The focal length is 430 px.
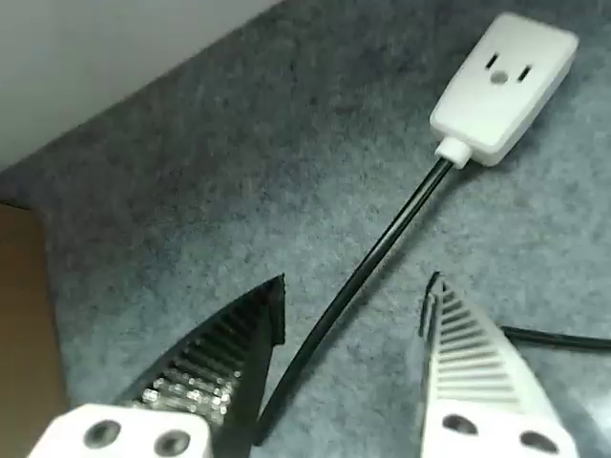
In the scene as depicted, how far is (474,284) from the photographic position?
157 millimetres

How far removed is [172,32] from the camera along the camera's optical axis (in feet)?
0.706

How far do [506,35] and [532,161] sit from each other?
4.6 cm

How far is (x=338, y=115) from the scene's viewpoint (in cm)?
19.6

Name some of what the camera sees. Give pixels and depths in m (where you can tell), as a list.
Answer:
- white outlet socket (505, 86): 0.150 m
- black cord (382, 239)

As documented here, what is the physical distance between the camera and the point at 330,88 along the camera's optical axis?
20.1 cm

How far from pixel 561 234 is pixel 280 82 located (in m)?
0.140

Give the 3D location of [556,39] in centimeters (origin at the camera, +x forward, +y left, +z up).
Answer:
(14.7, -8.5, 6.4)

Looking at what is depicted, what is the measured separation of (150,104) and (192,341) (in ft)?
0.602

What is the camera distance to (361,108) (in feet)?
0.632

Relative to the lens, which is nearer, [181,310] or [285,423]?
[285,423]

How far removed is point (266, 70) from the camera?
8.60 inches

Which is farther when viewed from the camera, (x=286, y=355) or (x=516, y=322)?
(x=286, y=355)

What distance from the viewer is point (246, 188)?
0.672ft

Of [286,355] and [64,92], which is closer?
[286,355]

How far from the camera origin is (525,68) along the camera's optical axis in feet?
0.490

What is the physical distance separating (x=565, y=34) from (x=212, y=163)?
15.6 cm

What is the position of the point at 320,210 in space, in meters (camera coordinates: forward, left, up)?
(0.187, -0.007, 0.008)
